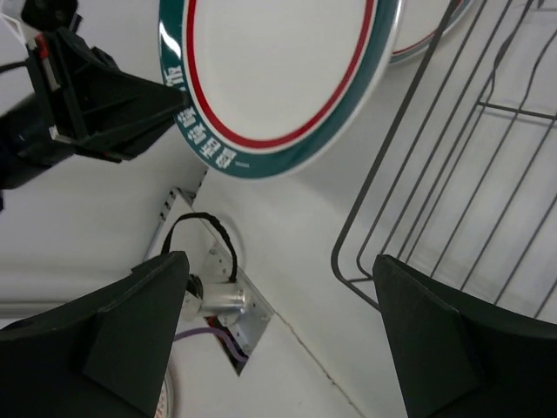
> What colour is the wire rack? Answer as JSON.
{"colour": "dark grey"}
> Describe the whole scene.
Seen from a robot's wrist or a hand-held gripper, a patterned plate is held at the upper left by another black gripper. A dark wire rack stands on the right, with part of another plate near the top. A metal fixture with cables sits on the white surface at the lower left, and two dark gripper fingers show at the bottom.
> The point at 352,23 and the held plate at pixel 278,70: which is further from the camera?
That would be the held plate at pixel 278,70.
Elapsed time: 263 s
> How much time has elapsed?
263 s
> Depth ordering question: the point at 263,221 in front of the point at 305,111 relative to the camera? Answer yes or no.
no
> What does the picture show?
A black gripper holds a white plate with a red ring and a teal rim near a wire rack on a white surface.
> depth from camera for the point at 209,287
Approximately 53.2 cm.
